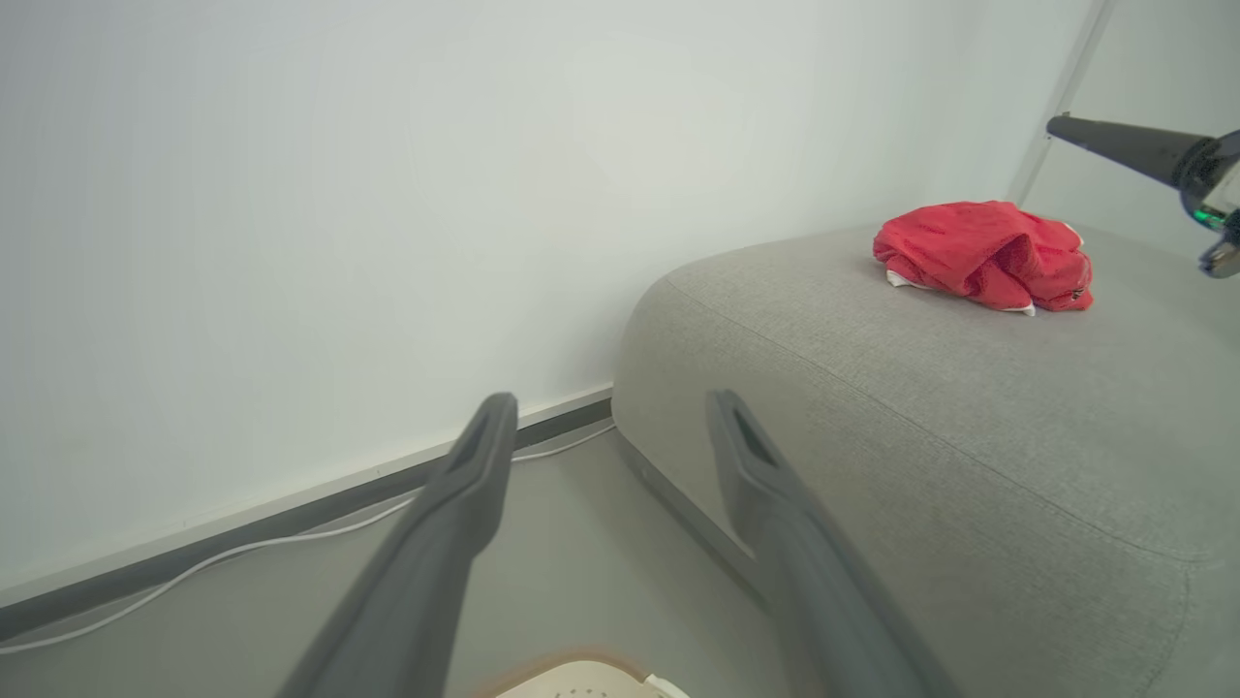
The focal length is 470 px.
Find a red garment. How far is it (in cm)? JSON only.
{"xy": [988, 253], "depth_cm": 43.0}
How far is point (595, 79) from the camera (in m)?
0.542
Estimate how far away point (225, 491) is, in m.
0.534
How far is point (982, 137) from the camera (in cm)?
118.8
